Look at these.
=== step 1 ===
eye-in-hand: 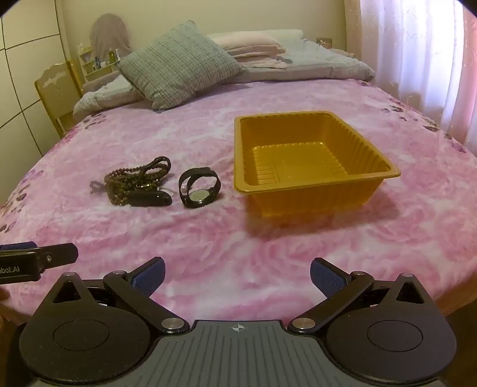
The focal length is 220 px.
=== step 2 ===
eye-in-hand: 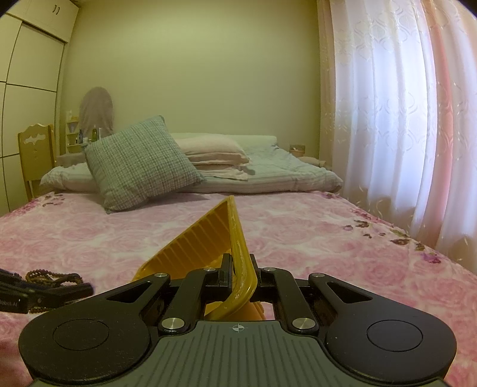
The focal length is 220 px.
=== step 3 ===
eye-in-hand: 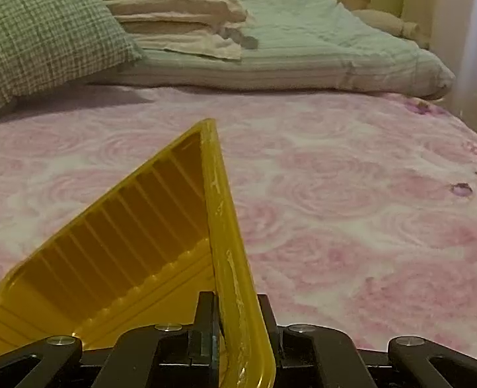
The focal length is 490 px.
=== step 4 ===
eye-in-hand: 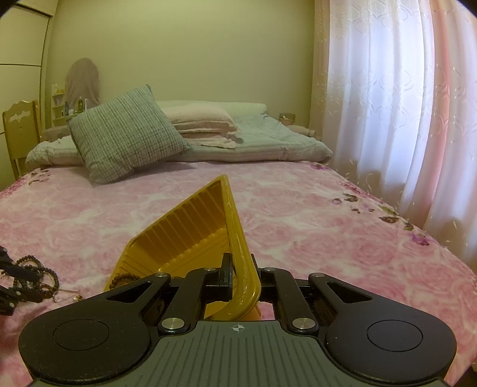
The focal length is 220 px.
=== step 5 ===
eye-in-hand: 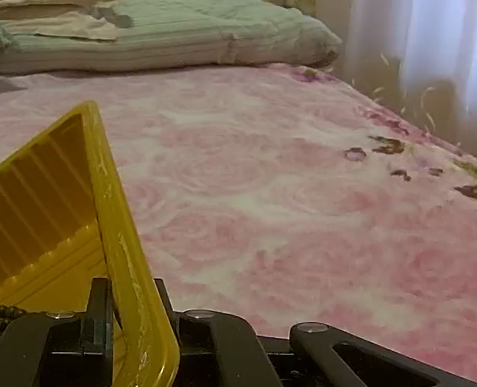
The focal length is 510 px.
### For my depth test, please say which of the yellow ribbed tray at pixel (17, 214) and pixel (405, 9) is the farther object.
Pixel (405, 9).

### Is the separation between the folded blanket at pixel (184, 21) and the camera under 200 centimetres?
Yep.

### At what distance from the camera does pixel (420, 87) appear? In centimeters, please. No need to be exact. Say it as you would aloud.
One hundred fifty-two centimetres.

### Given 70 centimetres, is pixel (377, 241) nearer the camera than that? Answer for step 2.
Yep.

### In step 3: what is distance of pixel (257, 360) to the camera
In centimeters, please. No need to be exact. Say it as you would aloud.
Nine centimetres.

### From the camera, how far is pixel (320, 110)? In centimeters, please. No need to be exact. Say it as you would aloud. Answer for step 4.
One hundred eighty-six centimetres.

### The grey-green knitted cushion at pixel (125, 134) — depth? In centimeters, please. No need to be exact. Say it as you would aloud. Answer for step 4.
Sixty-nine centimetres.

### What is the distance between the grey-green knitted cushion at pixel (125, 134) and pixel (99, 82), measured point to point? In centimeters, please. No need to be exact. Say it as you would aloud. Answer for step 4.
One hundred fifty-nine centimetres.

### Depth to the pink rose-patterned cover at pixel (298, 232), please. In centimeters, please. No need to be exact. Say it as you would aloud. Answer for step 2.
Sixty centimetres.

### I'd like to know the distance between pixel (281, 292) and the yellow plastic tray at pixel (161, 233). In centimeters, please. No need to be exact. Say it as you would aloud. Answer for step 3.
Thirteen centimetres.

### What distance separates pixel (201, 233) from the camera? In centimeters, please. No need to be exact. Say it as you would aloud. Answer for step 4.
Thirty-four centimetres.

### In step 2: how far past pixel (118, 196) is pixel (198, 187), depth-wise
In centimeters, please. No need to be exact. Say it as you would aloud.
Twenty-four centimetres.

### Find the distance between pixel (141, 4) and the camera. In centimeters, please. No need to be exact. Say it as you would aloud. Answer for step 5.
One hundred centimetres.

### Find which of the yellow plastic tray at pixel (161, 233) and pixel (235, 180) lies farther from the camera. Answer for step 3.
Pixel (235, 180).

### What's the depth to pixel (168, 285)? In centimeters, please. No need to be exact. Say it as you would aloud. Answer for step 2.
Eight centimetres.

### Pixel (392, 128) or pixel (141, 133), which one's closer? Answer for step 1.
Pixel (392, 128).

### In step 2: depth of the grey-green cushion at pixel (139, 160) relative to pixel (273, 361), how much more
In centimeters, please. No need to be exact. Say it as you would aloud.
Seventy-one centimetres.

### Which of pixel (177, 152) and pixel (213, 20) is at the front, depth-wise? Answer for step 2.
Pixel (177, 152).

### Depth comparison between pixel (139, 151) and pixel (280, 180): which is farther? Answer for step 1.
Pixel (139, 151).

